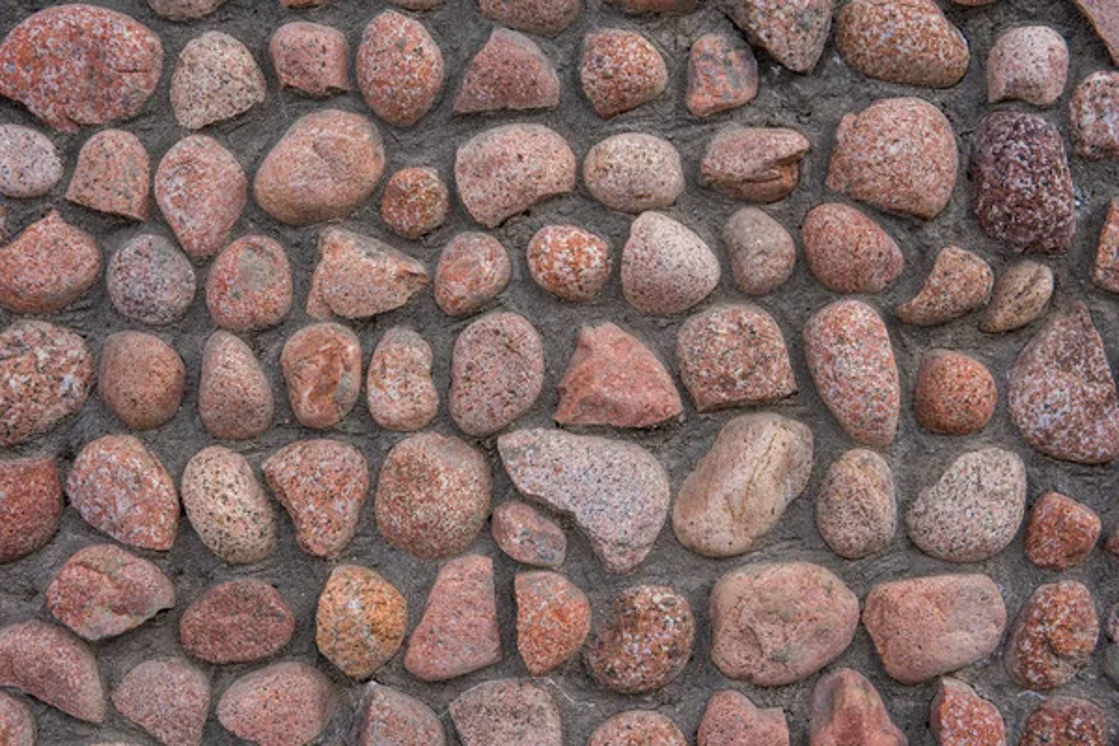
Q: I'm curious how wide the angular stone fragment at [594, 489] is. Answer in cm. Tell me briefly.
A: Close to 7 cm.
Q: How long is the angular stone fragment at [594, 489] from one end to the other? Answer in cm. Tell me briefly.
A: Approximately 14 cm.
